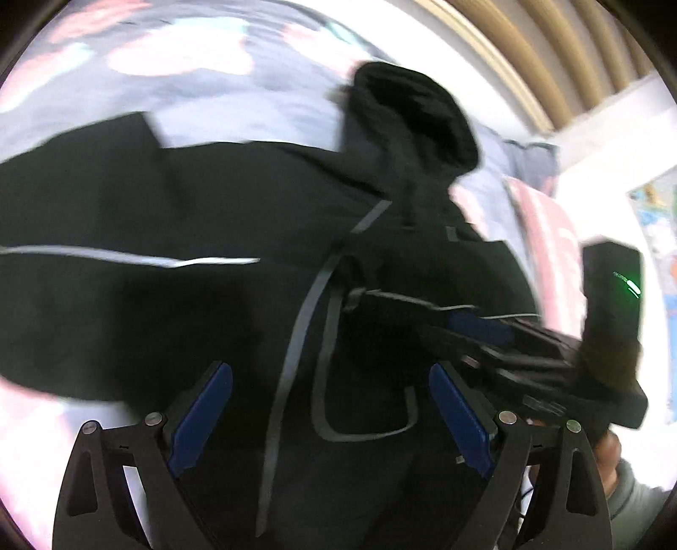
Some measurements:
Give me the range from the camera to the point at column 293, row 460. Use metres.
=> 0.173 m
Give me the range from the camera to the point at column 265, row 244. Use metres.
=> 0.216 m
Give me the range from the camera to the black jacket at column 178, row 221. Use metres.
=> 0.188 m
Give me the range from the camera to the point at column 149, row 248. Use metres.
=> 0.173 m
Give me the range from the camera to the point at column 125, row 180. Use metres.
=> 0.171 m
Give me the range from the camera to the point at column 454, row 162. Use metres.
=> 0.405 m
